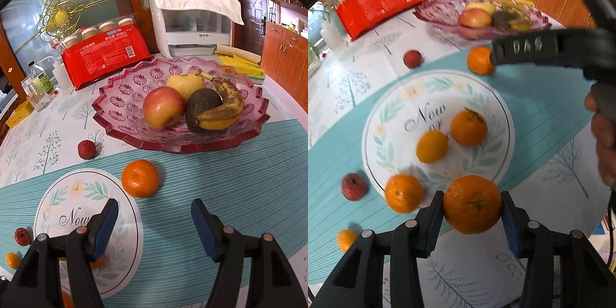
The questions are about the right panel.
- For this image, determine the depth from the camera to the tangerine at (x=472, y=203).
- Approx. 9.4 cm.
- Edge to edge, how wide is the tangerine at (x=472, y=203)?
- Approx. 4.1 cm.
